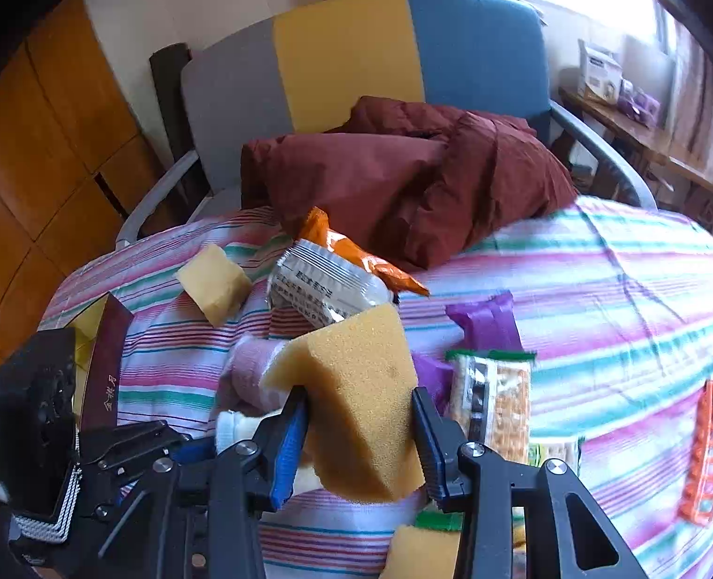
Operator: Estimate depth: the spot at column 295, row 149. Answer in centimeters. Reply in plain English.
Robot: In camera coordinates, the spot at column 295, row 149 has a depth of 28.8 centimeters.
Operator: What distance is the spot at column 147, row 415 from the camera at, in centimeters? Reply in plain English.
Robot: Relative to the camera, the spot at column 147, row 415 sits at a depth of 20.7 centimeters.
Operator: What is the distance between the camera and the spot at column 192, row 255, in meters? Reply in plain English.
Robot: The depth of the spot at column 192, row 255 is 0.337 meters.
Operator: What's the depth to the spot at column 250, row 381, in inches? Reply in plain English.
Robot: The spot at column 250, row 381 lies at roughly 6.8 inches from the camera.
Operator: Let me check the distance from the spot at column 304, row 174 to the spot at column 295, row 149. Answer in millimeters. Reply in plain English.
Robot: From the spot at column 304, row 174 to the spot at column 295, row 149 it is 51 millimeters.
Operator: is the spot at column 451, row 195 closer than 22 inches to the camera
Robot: yep
